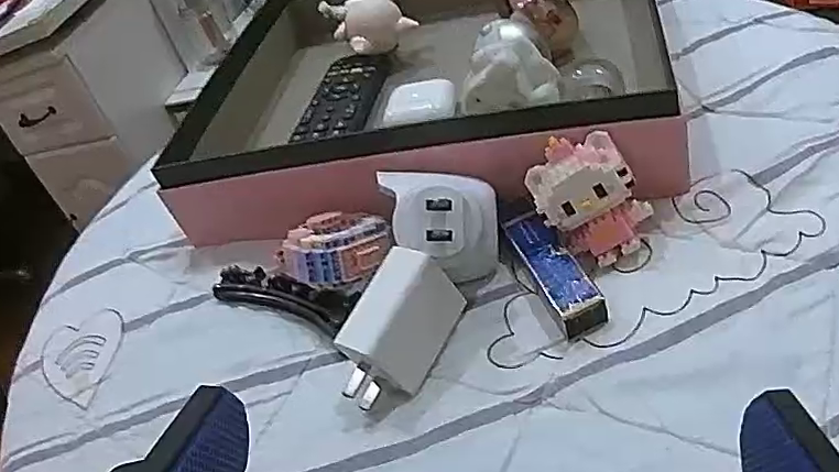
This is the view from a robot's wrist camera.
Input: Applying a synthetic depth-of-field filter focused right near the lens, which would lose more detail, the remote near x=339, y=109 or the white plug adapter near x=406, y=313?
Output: the remote
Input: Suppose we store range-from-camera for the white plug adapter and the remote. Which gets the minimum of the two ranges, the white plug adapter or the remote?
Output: the white plug adapter
